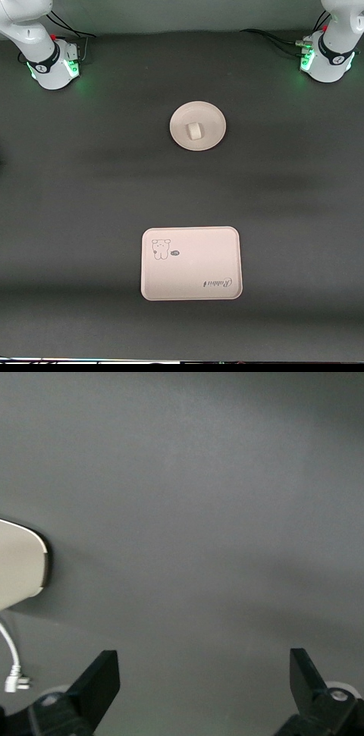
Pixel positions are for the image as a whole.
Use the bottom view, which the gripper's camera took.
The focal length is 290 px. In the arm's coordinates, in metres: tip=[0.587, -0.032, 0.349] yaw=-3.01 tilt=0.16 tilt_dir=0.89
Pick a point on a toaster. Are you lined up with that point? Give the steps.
Toaster: at (9, 570)
Where the gripper would land: (241, 552)
Error right in the image ≈ -0.358 m
Error up in the image ≈ -0.011 m
Image right, in the arm's axes = (cos(yaw), sin(yaw)) = (cos(-3.01), sin(-3.01)) = (-0.991, -0.131)
Image up, in the arm's axes = (-sin(yaw), cos(yaw)) = (0.131, -0.991)
Move = error right × image right + error up × image up = -0.358 × (-0.991, -0.131) + (-0.011) × (0.131, -0.991) = (0.353, 0.058) m
Target = tip + move = (0.587, -0.032) + (0.353, 0.058) = (0.940, 0.026) m
Length of the move = √(0.353² + 0.058²) = 0.358 m
Lined up (within 0.02 m)? 0.358 ≥ 0.02, so no
